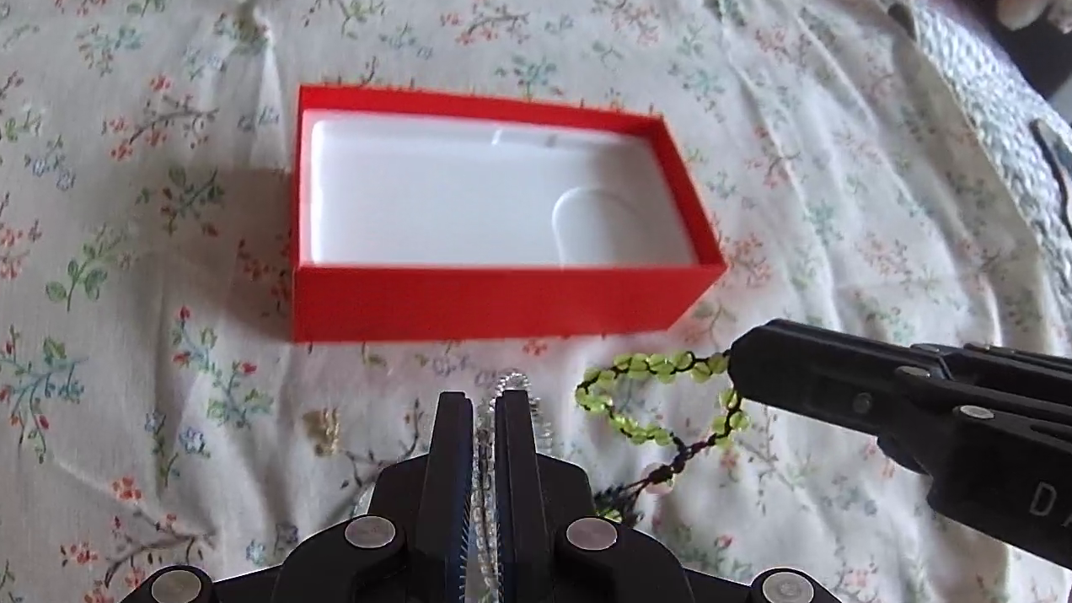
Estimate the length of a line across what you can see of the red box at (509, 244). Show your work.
Physical span ≈ 10.9 cm
Opposite edges: (509, 99), (509, 337)
Apparent span = 337 − 99 = 238 px
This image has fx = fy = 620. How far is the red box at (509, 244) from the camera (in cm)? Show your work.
Depth = focal length × physical span / apparent span = 620 × 10.9 / 238 = 28.4 cm
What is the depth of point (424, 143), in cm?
27.6
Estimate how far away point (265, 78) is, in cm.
30.9
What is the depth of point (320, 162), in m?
0.251
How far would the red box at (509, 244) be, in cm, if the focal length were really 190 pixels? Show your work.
Depth = focal length × physical span / apparent span = 190 × 10.9 / 238 = 8.7 cm
